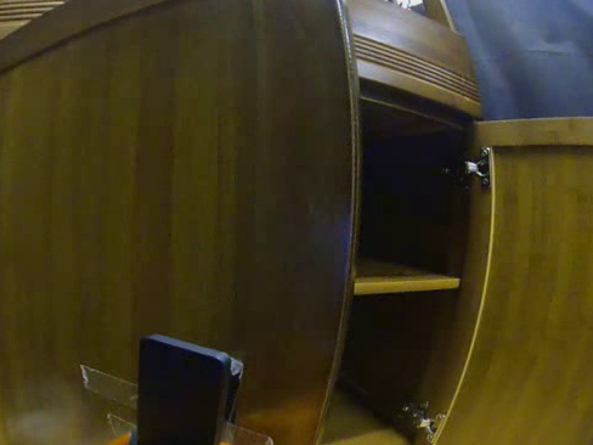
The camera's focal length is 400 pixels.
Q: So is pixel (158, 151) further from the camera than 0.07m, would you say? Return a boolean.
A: True
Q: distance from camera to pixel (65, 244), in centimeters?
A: 16.1cm.
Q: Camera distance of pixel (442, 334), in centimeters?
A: 44.7cm.
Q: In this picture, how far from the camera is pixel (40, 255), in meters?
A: 0.168m.
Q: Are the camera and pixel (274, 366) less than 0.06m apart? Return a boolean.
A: False
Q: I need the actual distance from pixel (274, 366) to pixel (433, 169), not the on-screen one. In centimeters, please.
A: 42.5cm.
